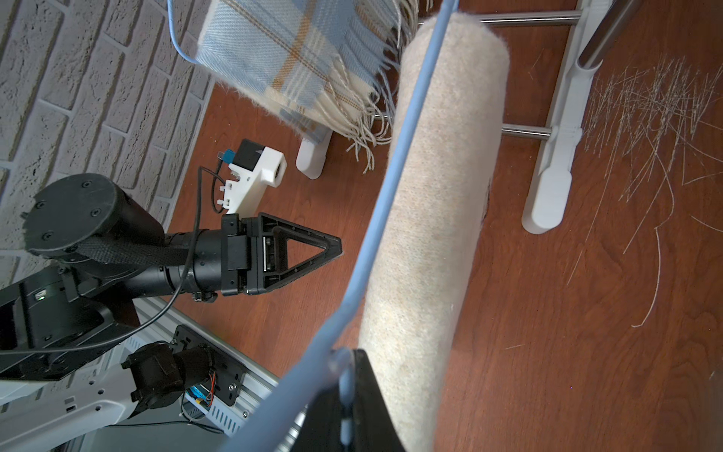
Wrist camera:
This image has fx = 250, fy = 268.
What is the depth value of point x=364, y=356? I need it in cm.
It's roughly 8.9 cm from the lens.
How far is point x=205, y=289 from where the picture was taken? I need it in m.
Roughly 0.244 m.
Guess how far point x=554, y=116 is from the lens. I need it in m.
Roughly 0.338 m from the viewpoint.
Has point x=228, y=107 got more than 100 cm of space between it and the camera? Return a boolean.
false
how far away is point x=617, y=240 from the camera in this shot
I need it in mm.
I'd estimate 319 mm.
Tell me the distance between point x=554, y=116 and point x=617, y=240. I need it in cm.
Roughly 16.7 cm in a straight line.
